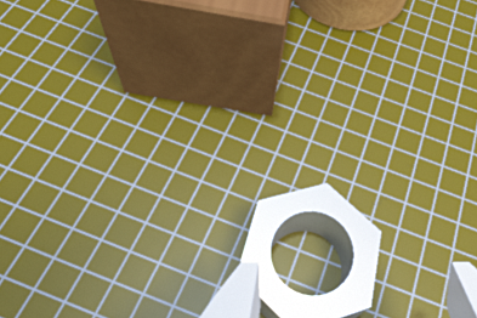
<question>In a straight line, how far is the nut from the fingertips? Reply in plain English.</question>
<answer>Right now, the nut is 24 millimetres from the gripper tips.</answer>
